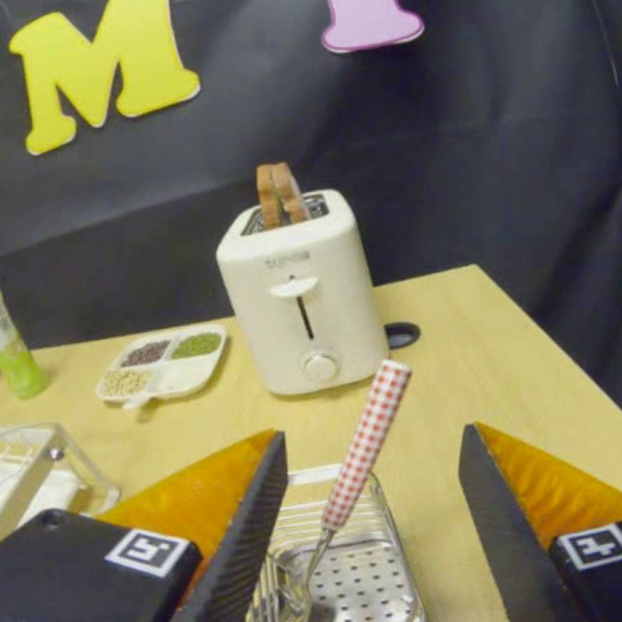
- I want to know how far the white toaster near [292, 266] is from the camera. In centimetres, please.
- around 34.8 centimetres
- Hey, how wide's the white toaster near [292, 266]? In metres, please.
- around 0.123 metres
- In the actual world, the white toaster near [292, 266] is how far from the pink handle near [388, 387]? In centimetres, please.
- around 21.3 centimetres
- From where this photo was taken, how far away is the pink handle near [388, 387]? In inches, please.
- around 6.0 inches
